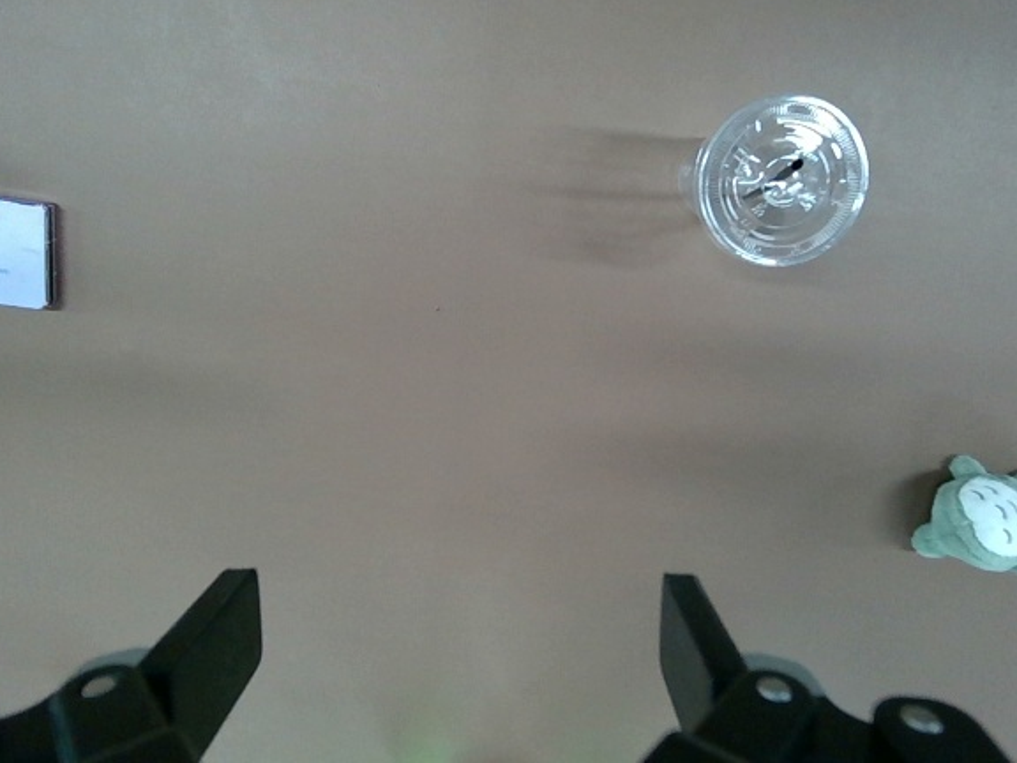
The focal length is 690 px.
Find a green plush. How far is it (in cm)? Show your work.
Position in the image: (993, 520)
Edge pixels: (980, 567), (1002, 476)
Size in pixels = √((1002 - 980)² + (567 - 476)²) = 94 px
Real size ≈ 7.5 cm
Distance = focal length · real size / size in pixels = 690 · 7.5 / 94 = 55.1 cm
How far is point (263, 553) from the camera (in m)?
0.616
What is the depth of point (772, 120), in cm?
38.9
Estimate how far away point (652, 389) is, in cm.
57.4
